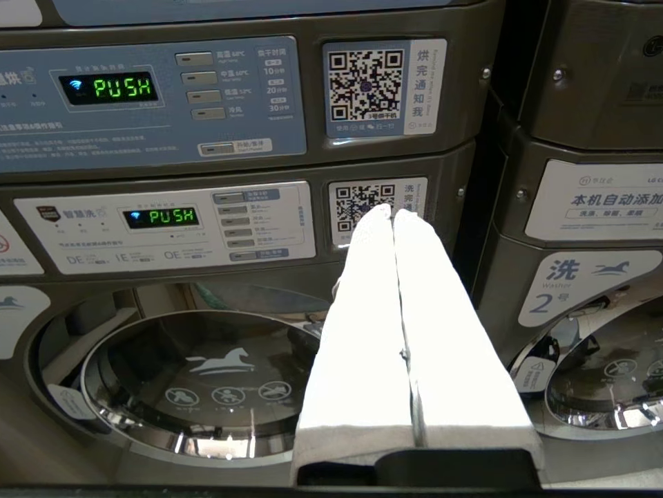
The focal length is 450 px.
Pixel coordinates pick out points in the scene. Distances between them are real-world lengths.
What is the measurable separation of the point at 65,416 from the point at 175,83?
68.1 cm

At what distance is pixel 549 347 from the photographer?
696 millimetres

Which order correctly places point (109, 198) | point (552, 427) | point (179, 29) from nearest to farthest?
point (179, 29) → point (109, 198) → point (552, 427)

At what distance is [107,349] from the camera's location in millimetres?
666

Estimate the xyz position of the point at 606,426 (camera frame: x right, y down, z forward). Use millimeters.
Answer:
(558, 359, 883)

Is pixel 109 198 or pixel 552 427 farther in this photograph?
pixel 552 427

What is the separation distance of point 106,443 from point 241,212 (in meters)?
0.67

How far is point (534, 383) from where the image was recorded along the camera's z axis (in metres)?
0.75

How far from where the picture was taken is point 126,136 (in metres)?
0.40

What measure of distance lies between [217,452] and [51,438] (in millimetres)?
329

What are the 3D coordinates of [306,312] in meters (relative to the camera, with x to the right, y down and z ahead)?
(-0.032, 0.084, 0.608)

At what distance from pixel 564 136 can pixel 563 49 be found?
0.277 ft

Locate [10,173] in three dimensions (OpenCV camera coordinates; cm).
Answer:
(-29.6, -6.9, 43.0)

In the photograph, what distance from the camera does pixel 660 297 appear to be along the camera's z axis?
63.3 cm

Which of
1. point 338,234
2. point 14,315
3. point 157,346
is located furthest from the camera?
point 157,346

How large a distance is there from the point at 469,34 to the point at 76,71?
1.035 ft

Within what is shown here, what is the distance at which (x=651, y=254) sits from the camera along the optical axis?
541mm

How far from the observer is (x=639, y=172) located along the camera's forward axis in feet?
1.50

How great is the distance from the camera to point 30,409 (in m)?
0.82

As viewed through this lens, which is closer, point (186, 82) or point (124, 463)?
point (186, 82)

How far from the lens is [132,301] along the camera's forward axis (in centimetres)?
57.4

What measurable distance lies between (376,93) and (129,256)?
0.32 m
